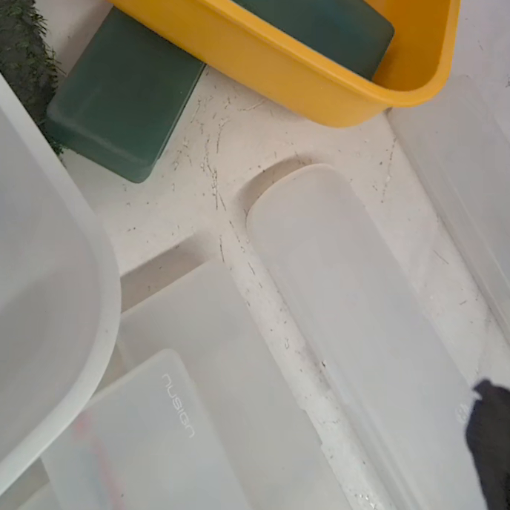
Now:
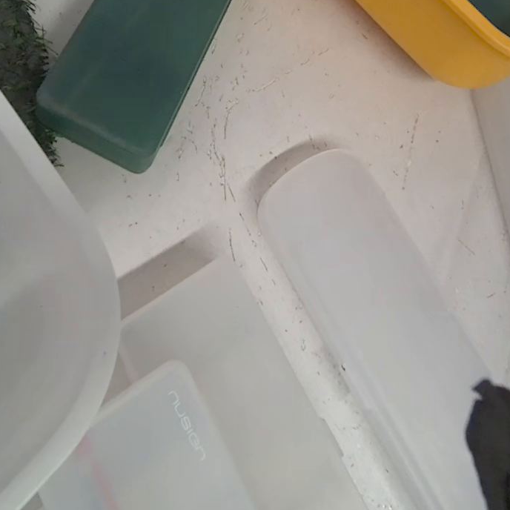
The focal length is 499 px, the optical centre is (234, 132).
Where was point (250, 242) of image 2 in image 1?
[239, 247]
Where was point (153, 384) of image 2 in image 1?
[148, 368]
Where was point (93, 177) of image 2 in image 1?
[96, 186]
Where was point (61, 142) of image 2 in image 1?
[67, 153]
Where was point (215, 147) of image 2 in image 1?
[208, 160]
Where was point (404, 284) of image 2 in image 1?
[381, 288]
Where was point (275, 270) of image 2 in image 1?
[262, 275]
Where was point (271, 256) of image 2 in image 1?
[258, 261]
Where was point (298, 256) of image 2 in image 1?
[283, 261]
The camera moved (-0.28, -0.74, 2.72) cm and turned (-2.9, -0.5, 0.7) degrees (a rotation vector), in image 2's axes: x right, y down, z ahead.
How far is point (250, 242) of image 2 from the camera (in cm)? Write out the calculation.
Same point in image 1: (239, 247)
Lens distortion: small, but non-square pixels can throw off triangulation
Estimated depth ~ 28.9 cm
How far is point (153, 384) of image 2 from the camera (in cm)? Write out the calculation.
Same point in image 1: (148, 368)
Lens distortion: small, but non-square pixels can throw off triangulation
Estimated depth ~ 20.4 cm
